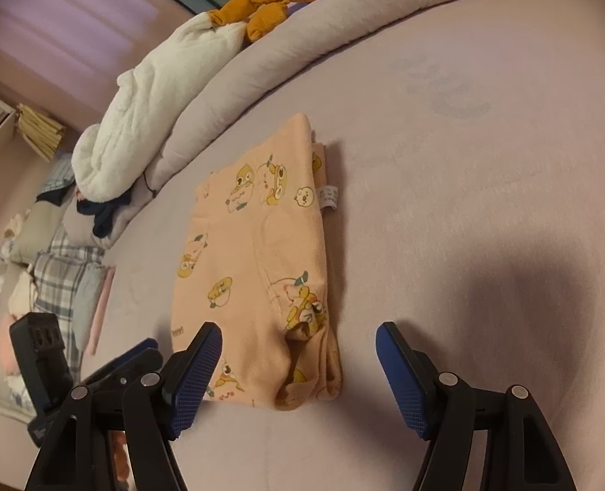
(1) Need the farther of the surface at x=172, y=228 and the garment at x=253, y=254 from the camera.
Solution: The surface at x=172, y=228
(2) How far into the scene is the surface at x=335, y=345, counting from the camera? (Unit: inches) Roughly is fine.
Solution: Approx. 5 in
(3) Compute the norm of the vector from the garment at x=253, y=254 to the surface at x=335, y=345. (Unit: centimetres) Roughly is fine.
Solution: Approx. 8 cm
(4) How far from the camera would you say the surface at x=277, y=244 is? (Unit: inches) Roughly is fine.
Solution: Approx. 6 in
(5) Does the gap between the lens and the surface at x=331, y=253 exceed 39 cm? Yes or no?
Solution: No
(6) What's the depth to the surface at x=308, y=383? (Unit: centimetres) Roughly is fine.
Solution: Approx. 12 cm
